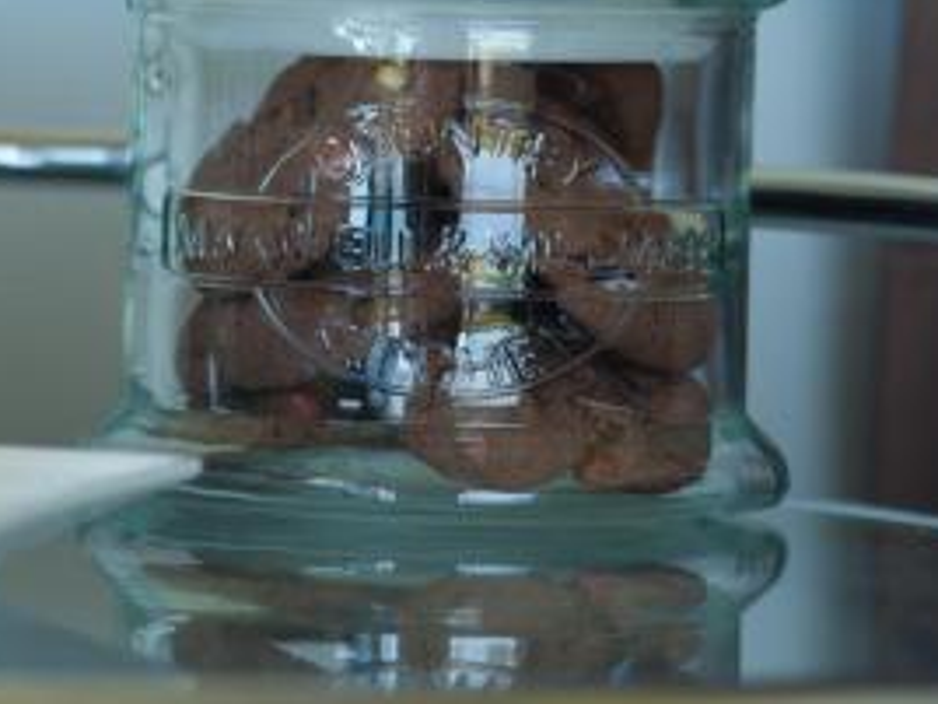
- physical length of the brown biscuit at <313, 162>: 6 centimetres
